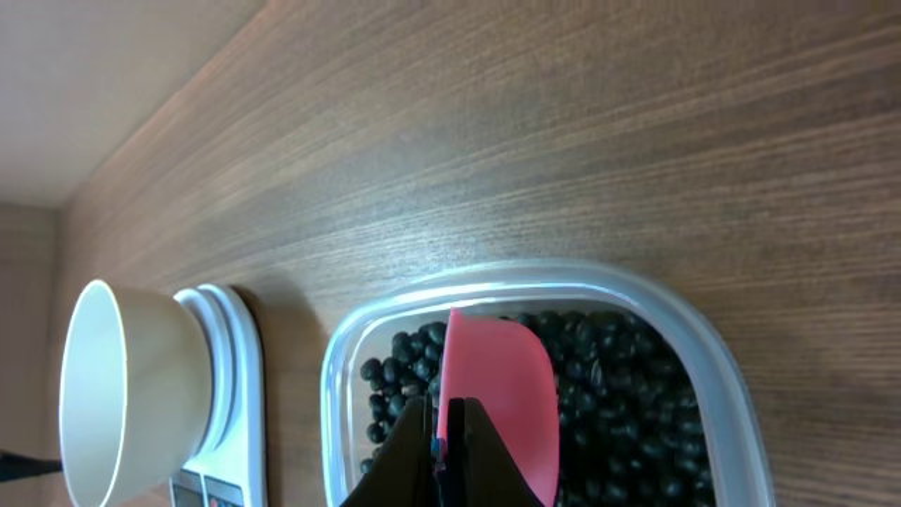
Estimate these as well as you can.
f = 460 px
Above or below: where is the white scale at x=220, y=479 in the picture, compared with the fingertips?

The white scale at x=220, y=479 appears below the fingertips in the picture.

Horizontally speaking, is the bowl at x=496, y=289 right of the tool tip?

Yes

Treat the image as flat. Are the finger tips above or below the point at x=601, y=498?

In the image, the finger tips are above the point at x=601, y=498.

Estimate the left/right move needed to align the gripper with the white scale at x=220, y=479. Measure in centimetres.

For the white scale at x=220, y=479: 18.2 cm to the left.

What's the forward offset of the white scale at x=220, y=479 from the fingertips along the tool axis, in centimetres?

Roughly 18.1 cm.

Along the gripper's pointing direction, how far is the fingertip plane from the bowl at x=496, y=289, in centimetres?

6.1 cm from the fingertips.

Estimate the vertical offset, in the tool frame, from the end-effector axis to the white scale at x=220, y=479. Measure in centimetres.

The up/down offset of the white scale at x=220, y=479 from the tool axis, in the gripper's frame, is 24.5 cm down.

